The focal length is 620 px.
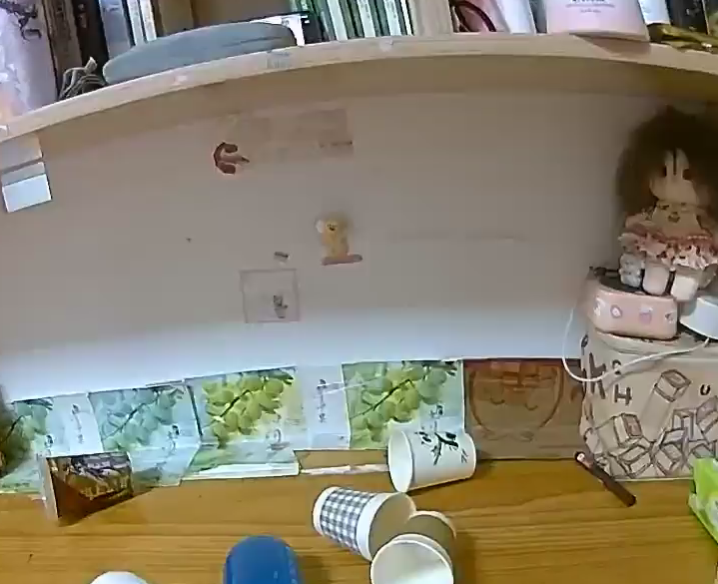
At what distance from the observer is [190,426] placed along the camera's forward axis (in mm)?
815

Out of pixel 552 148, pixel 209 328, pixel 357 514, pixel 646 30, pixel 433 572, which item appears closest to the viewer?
pixel 646 30

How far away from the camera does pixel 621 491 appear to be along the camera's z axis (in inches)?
24.35

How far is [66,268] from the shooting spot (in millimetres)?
770

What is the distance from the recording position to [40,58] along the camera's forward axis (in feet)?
1.54

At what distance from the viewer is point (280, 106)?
721mm

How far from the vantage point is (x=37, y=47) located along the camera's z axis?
0.46 meters

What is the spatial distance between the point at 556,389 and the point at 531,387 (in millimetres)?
35

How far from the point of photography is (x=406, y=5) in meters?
0.55

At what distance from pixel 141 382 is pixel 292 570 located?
0.43m

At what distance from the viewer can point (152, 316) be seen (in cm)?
78.4

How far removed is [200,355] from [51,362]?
227 millimetres

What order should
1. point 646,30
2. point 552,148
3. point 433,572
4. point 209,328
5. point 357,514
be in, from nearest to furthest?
1. point 646,30
2. point 433,572
3. point 357,514
4. point 552,148
5. point 209,328

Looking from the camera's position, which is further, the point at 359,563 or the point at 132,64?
the point at 359,563

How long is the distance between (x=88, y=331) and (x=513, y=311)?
0.56 m

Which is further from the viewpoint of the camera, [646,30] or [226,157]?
[226,157]

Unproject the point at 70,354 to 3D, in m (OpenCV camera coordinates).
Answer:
(-0.402, 0.074, 0.797)

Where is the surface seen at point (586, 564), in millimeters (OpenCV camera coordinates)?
(226, 239, 516)

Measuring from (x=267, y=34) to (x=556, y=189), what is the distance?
1.347 feet

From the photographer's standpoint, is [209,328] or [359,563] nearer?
[359,563]

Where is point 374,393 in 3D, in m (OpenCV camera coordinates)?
(0.021, 0.132, 0.795)

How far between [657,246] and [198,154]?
0.54 meters

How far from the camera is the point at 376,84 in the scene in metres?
0.71
